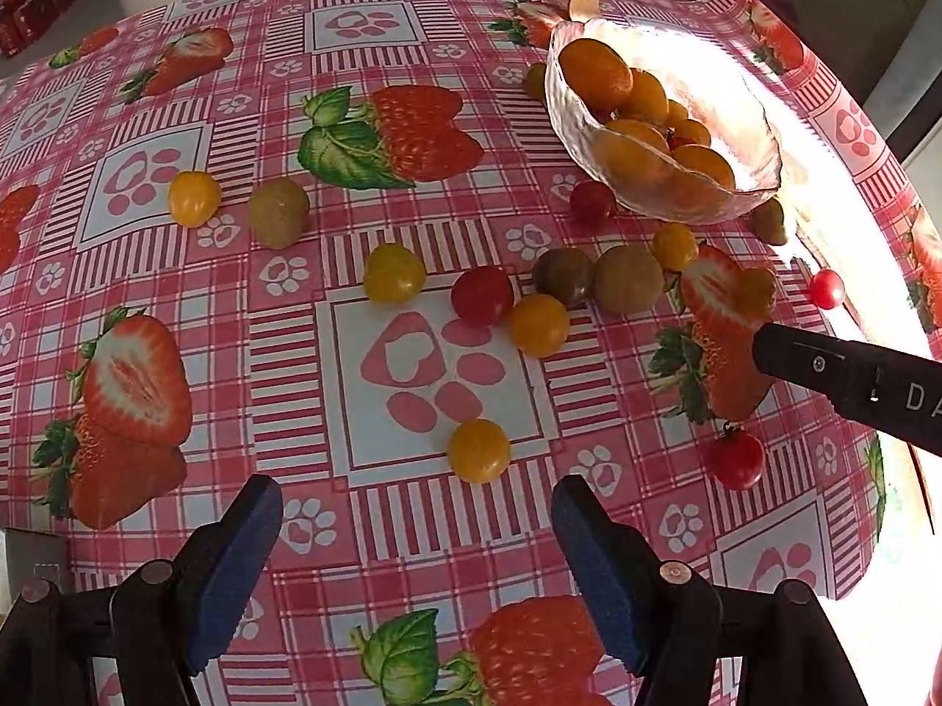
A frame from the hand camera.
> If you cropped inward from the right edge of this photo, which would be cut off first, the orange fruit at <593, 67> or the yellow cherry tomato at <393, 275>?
the orange fruit
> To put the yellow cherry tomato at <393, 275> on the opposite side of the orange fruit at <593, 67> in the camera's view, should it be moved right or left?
right
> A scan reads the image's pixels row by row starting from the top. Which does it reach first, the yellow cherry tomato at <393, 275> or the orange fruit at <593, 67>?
the orange fruit
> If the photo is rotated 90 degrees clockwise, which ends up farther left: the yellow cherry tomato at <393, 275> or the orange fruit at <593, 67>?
the yellow cherry tomato
